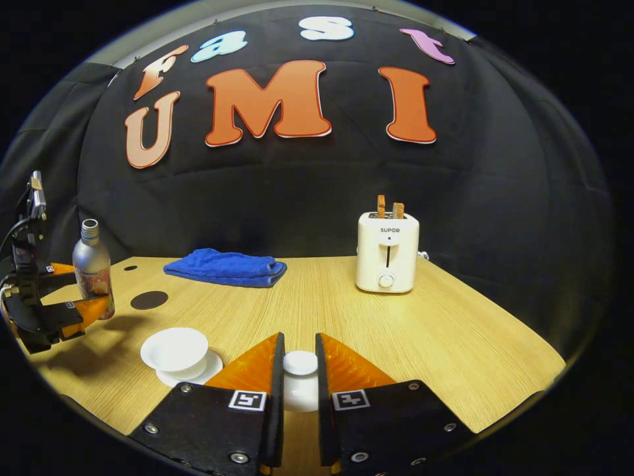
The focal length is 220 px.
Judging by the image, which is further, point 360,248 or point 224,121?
point 224,121

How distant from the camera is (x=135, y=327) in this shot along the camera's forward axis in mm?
235

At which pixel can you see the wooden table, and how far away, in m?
(433, 344), 0.221 m

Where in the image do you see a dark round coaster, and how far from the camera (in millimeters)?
(150, 300), 339 millimeters

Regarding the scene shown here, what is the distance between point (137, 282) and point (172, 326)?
0.305 m

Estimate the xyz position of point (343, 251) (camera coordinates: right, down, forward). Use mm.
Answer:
(83, 47, 642)

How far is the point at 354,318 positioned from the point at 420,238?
0.409 metres

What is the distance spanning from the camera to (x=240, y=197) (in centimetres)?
57.8

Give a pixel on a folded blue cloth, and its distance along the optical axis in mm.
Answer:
(226, 266), 506 mm

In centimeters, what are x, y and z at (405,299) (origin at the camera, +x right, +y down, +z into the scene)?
(17.1, 13.0, 36.3)

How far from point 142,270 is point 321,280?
1.924 feet

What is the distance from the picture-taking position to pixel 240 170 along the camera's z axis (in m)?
0.547

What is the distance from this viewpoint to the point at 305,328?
29.7cm

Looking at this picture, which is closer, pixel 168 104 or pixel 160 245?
pixel 168 104

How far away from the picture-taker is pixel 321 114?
1.556 feet

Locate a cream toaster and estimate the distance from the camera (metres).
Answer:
(387, 251), 0.368 metres

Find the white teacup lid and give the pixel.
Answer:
(300, 363)

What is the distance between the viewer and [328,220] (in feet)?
1.981

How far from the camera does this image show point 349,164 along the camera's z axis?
0.534 m

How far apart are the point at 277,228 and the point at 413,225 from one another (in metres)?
0.394

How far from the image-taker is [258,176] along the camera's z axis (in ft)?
1.819

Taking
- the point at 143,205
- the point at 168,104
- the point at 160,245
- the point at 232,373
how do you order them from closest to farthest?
the point at 232,373
the point at 168,104
the point at 143,205
the point at 160,245
